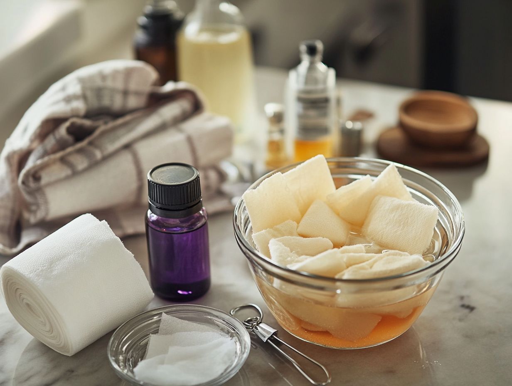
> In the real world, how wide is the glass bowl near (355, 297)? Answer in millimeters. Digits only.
120
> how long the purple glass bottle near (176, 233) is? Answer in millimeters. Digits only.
86
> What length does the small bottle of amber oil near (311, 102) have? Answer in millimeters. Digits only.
90
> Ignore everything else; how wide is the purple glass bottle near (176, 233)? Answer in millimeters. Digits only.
38
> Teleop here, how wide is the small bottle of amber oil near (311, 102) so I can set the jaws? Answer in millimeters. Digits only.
37
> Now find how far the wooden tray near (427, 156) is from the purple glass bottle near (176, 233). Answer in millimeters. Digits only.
273
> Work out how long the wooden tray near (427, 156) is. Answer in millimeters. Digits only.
93
